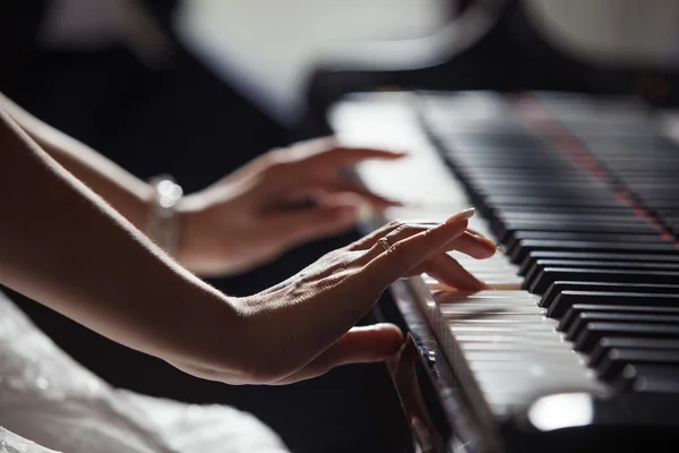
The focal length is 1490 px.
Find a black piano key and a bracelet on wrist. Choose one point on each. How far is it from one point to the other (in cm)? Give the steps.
Black piano key: pixel (574, 228), depth ≈ 85.8 cm
Bracelet on wrist: pixel (164, 213), depth ≈ 104.7 cm
Difference in the image plane ≈ 25.9 cm
Depth difference = 104.7 − 85.8 = 18.9 cm
Straight-line distance = √(difference in the image plane² + depth difference²) = √(25.9² + 18.9²) = 32.1 cm
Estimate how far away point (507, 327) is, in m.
0.72
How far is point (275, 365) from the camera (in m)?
0.70
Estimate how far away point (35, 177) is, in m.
0.69
